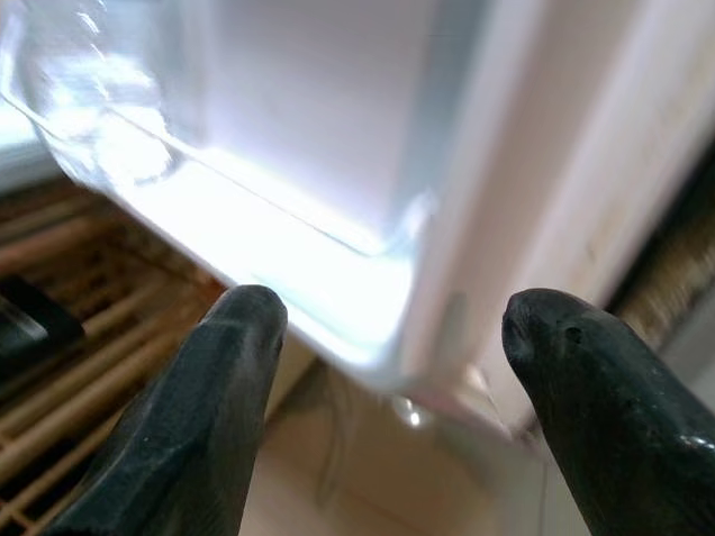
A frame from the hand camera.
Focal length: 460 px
I want to know how far the surface at (275, 471) is from the camera. Report lengths in centimeters.
86.2 cm

I want to know how far the surface at (644, 362) is from the camera. Report lengths in centimeters.
6.6 cm

I want to know how far the surface at (637, 402) is from the camera. Report lengths in centimeters.
6.2 cm

I want to know how far the surface at (508, 524) is from the camera. Report lengths in centimeters.
84.6 cm

I want to know how far the surface at (506, 319) is from the camera. Report lengths in centimeters.
10.0 cm

I want to know how far the surface at (622, 374) is from the camera. Report lengths in centimeters.
6.6 cm

What depth does the camera see the surface at (222, 26) at in centimeters?
24.8 cm

